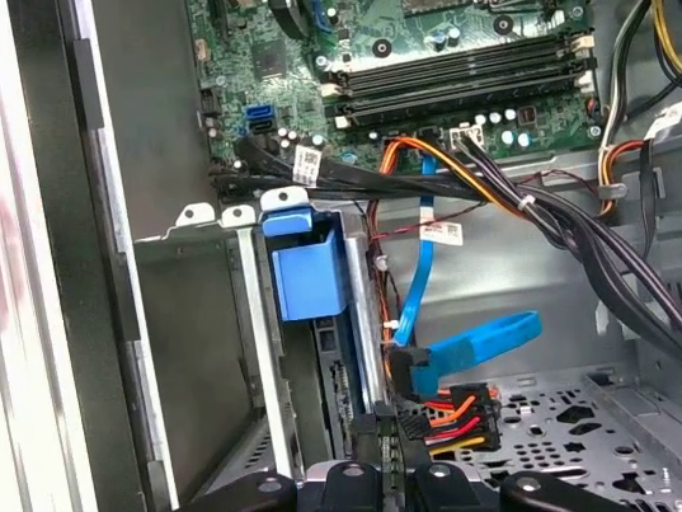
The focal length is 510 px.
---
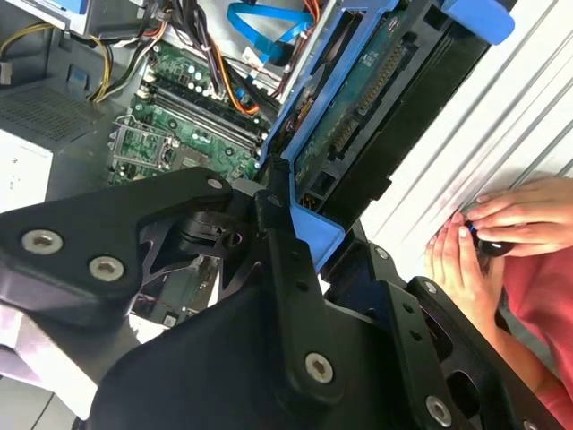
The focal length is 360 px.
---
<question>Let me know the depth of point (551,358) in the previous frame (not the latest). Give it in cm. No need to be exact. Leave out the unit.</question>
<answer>33</answer>
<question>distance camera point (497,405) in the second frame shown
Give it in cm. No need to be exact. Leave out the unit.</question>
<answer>8</answer>
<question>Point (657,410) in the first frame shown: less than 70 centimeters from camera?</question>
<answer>Yes</answer>
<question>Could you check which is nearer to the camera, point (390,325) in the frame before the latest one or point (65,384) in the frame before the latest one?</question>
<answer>point (390,325) in the frame before the latest one</answer>
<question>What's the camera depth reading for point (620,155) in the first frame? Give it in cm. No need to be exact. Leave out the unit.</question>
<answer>27</answer>
